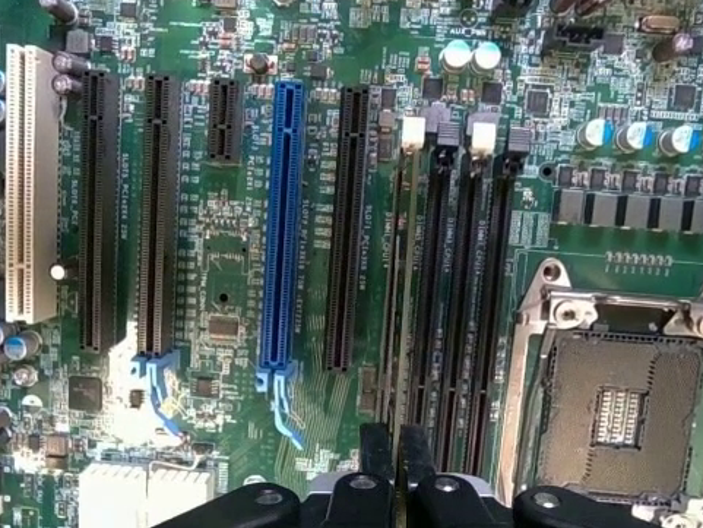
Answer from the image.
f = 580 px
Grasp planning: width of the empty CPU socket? approximately 5.0 cm
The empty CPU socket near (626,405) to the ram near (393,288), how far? approximately 8.8 cm
